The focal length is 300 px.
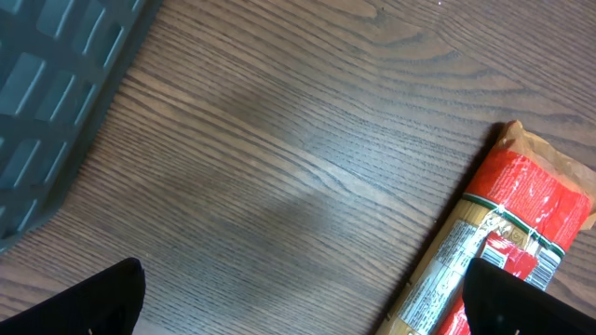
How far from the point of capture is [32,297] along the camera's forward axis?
21.1 cm

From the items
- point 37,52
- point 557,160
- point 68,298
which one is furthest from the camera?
point 557,160

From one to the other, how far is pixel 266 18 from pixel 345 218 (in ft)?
0.523

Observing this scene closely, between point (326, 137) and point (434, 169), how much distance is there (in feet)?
0.286

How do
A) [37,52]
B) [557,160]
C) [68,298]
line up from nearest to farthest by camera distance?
1. [68,298]
2. [37,52]
3. [557,160]

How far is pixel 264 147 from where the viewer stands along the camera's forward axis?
222mm

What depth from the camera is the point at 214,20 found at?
0.219 metres

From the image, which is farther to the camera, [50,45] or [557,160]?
[557,160]

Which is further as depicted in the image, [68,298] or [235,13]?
[235,13]

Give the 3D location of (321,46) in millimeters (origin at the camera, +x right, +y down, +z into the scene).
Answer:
(17, -91, 225)

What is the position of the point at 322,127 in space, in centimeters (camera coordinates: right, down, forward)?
(1.8, -3.0, 22.5)

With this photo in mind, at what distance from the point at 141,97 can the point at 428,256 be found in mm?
237

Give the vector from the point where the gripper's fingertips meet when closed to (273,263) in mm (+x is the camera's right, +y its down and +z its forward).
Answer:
(-18, 37, 127)

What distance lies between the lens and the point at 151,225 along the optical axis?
0.709 feet

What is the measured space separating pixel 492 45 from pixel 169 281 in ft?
0.998

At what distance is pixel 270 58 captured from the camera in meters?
0.222

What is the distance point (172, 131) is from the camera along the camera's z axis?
0.217 metres

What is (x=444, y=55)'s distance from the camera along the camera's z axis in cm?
23.2

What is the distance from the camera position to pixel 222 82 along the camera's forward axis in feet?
0.720

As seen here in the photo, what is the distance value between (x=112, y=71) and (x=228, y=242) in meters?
0.136

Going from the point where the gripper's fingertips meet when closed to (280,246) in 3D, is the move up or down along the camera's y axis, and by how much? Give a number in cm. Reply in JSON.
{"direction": "down", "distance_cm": 2.4}

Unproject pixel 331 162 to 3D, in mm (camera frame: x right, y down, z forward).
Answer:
(24, -4, 226)

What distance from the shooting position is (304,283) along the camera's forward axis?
0.224 m

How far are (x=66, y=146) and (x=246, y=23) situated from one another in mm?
142

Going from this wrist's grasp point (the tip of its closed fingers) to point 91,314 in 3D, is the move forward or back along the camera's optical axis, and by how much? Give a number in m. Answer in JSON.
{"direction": "back", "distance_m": 0.024}

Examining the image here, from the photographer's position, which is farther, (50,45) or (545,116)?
(545,116)

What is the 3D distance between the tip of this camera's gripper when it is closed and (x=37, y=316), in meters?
0.063
